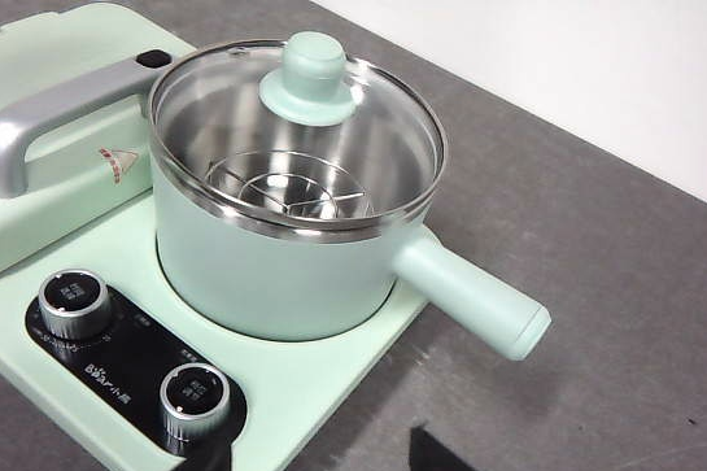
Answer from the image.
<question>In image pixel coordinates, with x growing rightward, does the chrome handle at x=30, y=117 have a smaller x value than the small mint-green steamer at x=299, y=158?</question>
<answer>yes</answer>
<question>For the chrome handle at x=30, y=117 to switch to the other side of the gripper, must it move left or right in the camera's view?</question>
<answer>right</answer>
